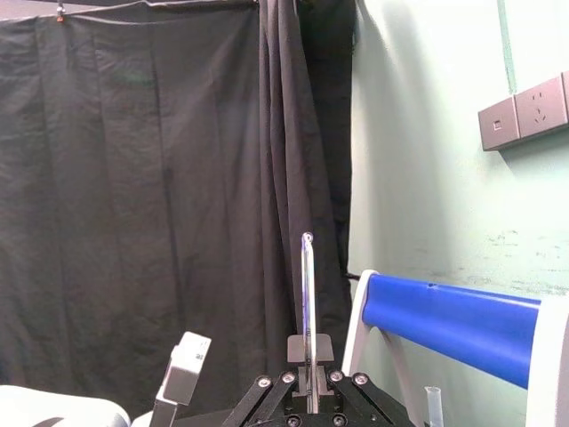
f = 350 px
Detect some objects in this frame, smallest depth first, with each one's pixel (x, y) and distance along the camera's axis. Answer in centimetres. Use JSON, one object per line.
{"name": "blue and white chair", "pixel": [524, 342], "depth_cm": 27.5}
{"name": "clear plastic tube", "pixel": [435, 408], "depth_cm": 43.1}
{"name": "wall power socket", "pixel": [540, 108], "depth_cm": 60.3}
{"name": "black curtain", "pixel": [164, 171], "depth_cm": 118.0}
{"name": "black curtain", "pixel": [327, 27], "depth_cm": 121.2}

